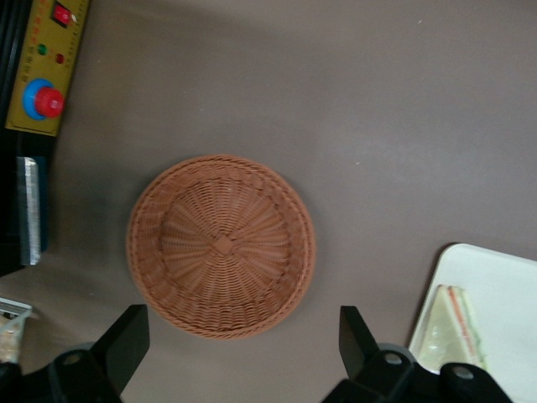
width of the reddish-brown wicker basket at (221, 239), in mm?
around 292 millimetres

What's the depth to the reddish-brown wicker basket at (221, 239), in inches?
around 21.3 inches

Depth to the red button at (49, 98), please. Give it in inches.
around 18.0 inches

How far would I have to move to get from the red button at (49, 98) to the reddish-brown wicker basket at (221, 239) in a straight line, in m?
around 0.322 metres

